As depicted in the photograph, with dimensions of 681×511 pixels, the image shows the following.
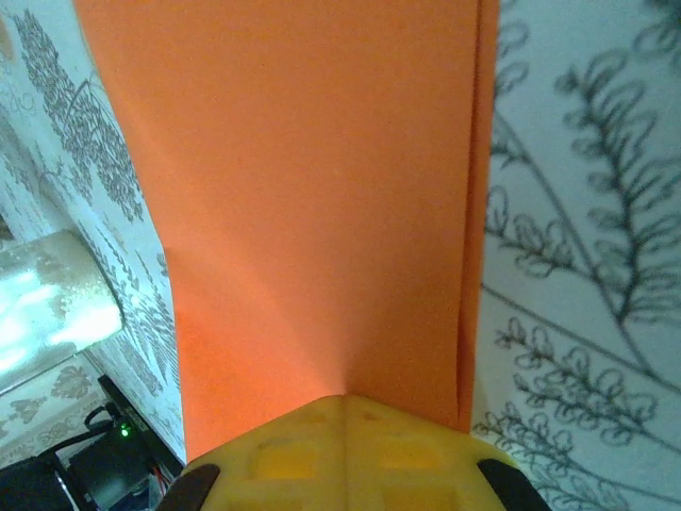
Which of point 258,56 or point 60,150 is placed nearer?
point 258,56

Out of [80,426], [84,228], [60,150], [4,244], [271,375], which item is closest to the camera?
[271,375]

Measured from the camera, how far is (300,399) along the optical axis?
10.6 cm

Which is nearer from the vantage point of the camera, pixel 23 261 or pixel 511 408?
pixel 511 408

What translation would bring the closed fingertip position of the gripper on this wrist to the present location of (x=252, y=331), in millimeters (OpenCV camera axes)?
(-25, -16, 15)

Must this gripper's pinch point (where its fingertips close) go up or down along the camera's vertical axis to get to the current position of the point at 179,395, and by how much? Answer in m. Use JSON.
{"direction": "down", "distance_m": 0.042}

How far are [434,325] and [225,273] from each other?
6.0 cm

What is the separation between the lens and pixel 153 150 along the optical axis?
100mm

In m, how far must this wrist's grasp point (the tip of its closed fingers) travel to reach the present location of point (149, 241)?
0.093

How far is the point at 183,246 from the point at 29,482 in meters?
0.395

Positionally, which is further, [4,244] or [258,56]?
[4,244]

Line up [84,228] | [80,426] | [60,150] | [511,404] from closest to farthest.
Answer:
[511,404], [60,150], [84,228], [80,426]

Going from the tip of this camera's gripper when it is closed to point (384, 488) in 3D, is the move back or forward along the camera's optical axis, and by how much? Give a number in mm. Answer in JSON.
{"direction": "back", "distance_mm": 37}

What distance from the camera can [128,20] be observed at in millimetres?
83

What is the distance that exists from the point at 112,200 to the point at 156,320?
6.2 centimetres

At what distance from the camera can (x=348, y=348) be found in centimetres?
8.1

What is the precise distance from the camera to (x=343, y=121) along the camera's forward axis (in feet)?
0.184

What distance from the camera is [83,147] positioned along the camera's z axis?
146 mm

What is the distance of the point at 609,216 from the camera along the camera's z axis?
40mm

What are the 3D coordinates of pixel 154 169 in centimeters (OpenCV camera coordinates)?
(-4.8, -2.2, 10.6)

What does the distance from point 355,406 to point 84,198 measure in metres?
0.158

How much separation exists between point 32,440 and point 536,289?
851 mm

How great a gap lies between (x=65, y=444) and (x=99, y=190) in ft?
1.208

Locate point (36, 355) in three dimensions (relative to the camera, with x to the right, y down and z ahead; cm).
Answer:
(-16.1, 5.2, 21.5)

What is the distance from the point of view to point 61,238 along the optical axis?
221mm

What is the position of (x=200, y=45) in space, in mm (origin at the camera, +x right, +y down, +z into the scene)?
(-24, -36, 70)

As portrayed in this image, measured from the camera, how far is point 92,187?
6.37 inches
